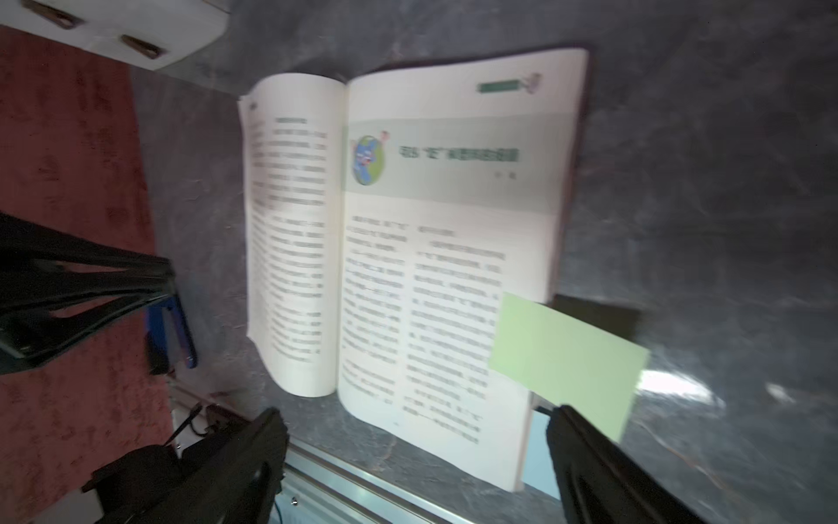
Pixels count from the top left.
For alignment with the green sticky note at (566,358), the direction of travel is right.
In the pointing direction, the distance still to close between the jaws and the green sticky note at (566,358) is 7.2 centimetres.
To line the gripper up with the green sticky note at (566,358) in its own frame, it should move 9.2 centimetres to the right and 4.2 centimetres down.
